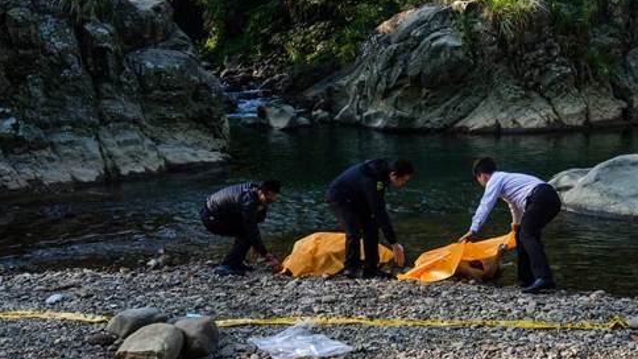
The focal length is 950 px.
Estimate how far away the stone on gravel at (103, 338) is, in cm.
718.8
